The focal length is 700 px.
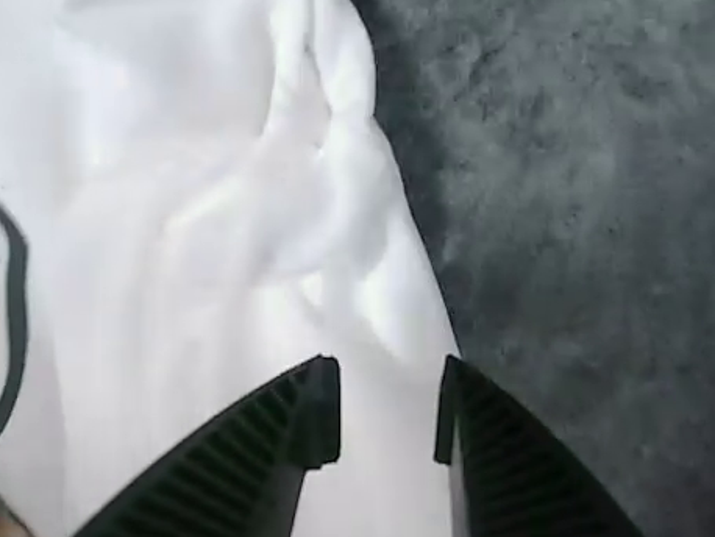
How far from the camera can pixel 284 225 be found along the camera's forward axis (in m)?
0.158

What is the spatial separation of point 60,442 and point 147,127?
0.088 m

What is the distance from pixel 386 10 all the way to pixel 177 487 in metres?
0.095

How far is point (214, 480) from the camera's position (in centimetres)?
9.8

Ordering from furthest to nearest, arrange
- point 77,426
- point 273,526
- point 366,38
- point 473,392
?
point 77,426
point 366,38
point 473,392
point 273,526

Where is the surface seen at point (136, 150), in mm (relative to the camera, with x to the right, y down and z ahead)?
(-46, -25, 151)

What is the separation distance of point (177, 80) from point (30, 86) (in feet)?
0.096

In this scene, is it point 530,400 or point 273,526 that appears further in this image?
point 530,400

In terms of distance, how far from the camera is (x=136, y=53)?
0.142m

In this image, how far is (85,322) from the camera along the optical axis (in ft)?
0.556

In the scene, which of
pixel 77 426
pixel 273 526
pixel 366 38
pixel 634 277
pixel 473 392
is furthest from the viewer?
pixel 77 426

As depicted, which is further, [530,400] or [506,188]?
[530,400]

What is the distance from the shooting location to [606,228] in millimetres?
157

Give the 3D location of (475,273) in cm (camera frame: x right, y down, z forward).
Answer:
(2.7, 0.1, 16.3)

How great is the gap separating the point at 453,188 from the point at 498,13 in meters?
0.037

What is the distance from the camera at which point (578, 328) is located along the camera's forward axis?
169 mm

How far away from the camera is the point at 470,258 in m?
0.161

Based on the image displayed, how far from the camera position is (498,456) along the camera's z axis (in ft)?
0.333

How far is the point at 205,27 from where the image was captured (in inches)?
5.47

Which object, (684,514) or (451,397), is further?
(684,514)

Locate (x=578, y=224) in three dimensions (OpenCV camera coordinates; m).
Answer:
(0.050, -0.010, 0.157)

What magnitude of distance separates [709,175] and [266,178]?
0.318 feet

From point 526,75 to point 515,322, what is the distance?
5.9cm
